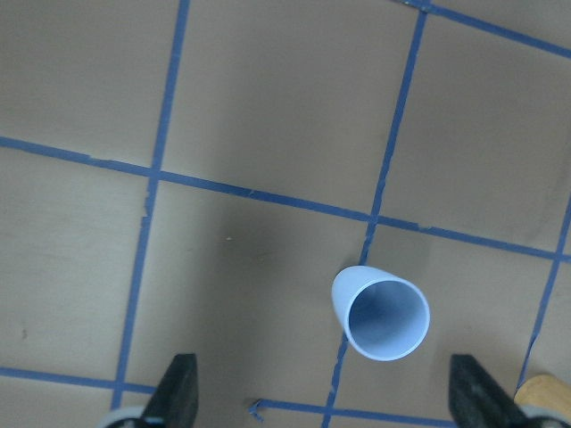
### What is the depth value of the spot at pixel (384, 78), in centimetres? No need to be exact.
approx. 45 centimetres

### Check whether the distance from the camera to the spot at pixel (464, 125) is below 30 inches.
yes

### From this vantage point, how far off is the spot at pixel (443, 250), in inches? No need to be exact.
approx. 19 inches

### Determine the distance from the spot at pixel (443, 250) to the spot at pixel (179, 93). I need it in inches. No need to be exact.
approx. 13 inches

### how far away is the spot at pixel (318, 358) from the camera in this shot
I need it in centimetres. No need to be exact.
approx. 48 centimetres

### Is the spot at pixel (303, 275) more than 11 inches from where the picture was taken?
yes

